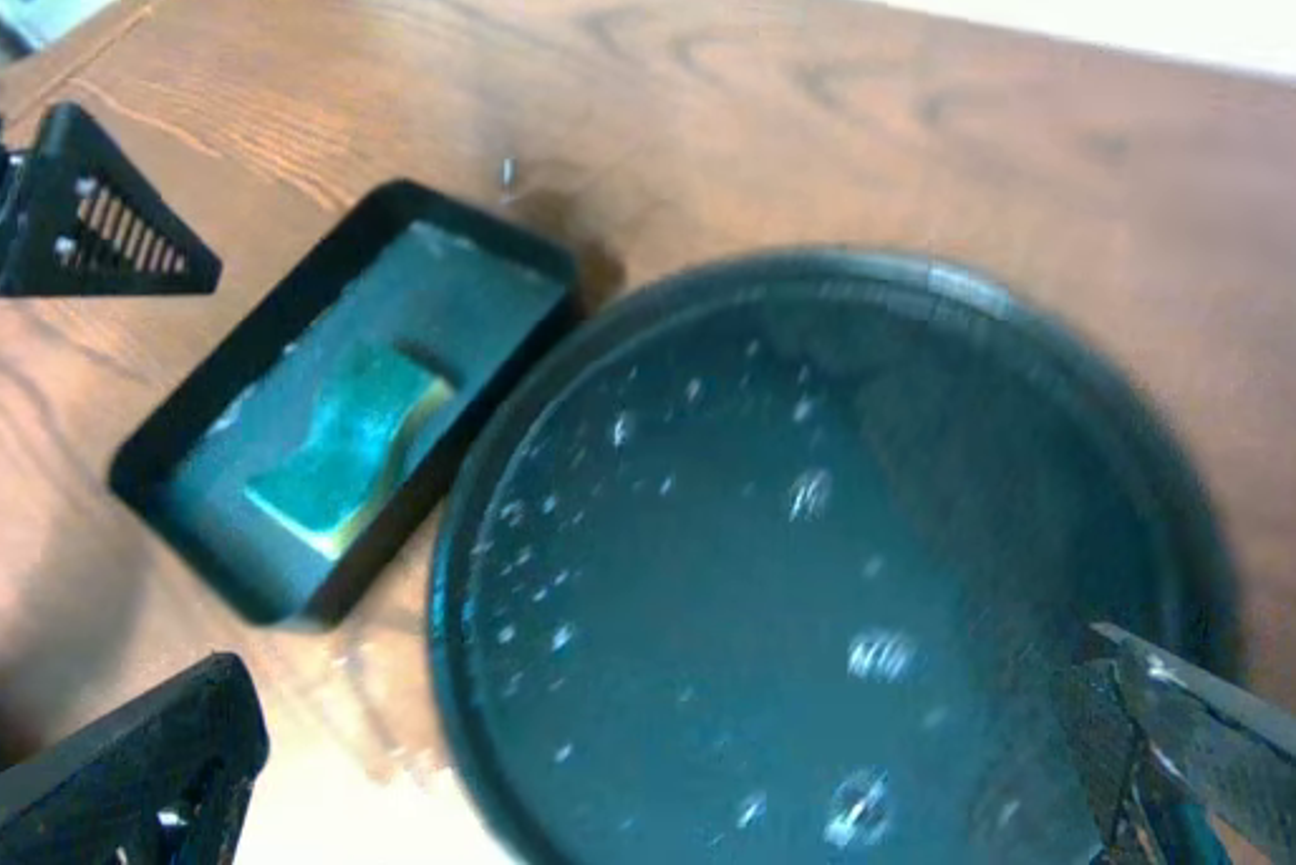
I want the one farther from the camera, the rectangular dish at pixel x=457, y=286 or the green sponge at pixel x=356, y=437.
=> Of the rectangular dish at pixel x=457, y=286 and the green sponge at pixel x=356, y=437, the one farther from the camera is the rectangular dish.
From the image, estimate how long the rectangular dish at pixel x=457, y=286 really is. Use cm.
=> The estimate for the length of the rectangular dish at pixel x=457, y=286 is 27.8cm.
